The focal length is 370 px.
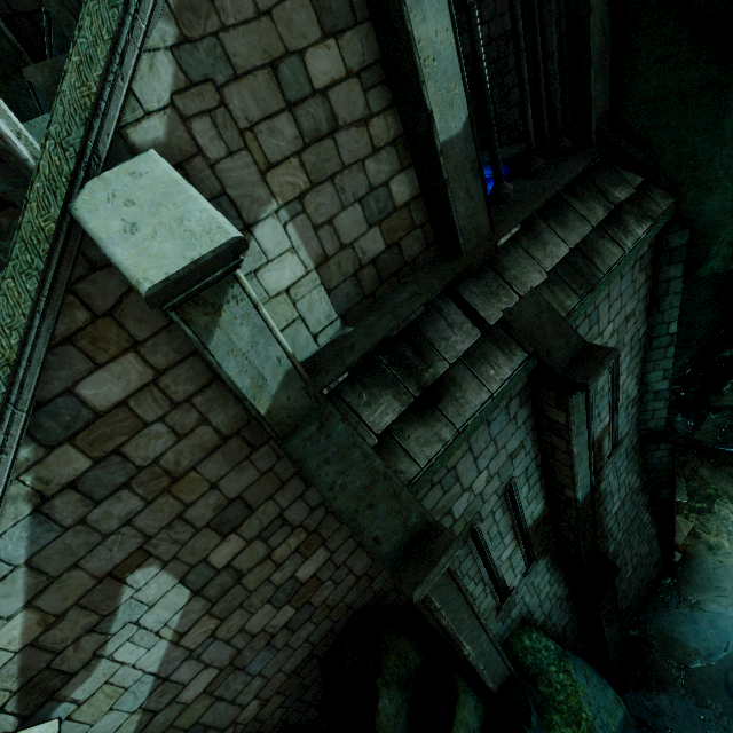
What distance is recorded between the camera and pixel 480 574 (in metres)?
6.23

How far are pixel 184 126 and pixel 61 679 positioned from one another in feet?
17.1

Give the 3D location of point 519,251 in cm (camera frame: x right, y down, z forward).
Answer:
(210, -158, 503)

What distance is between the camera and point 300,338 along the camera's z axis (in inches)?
159

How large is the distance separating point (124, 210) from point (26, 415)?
5.72ft

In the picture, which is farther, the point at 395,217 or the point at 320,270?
the point at 395,217

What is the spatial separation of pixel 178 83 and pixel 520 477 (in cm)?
652

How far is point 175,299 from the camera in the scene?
253cm

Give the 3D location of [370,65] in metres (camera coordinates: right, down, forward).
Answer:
(0.04, -2.98, 3.63)

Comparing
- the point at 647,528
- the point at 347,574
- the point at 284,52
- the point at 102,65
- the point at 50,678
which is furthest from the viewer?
the point at 647,528

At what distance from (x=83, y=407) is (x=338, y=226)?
289 cm

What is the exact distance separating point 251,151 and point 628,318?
7041 millimetres

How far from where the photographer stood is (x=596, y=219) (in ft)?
18.0

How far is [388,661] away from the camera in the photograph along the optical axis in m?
5.58

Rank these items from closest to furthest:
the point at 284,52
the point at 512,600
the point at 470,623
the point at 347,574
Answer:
1. the point at 284,52
2. the point at 470,623
3. the point at 347,574
4. the point at 512,600

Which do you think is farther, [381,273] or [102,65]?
[381,273]

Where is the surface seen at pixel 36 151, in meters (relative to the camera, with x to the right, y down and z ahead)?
(-2.17, -1.41, 2.40)

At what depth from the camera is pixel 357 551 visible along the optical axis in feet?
18.8

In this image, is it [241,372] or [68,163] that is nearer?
[68,163]

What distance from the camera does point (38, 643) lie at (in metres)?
3.34

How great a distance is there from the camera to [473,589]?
246 inches

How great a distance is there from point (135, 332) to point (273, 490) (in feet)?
7.75

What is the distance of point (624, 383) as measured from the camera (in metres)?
7.82
